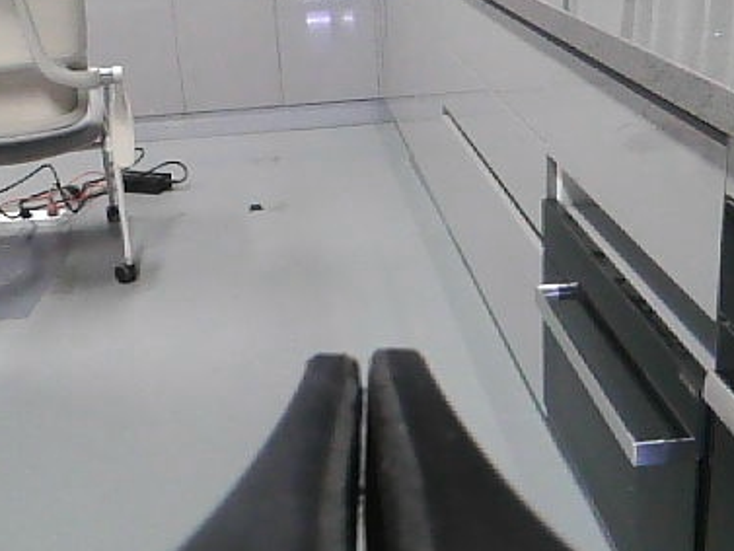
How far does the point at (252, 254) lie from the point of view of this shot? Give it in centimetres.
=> 275 centimetres
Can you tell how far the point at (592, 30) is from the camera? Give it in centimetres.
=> 111 centimetres
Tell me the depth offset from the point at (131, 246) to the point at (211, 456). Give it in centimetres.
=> -117 centimetres
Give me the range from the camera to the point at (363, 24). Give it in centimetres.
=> 379 centimetres
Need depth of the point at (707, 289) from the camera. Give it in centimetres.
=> 93 centimetres
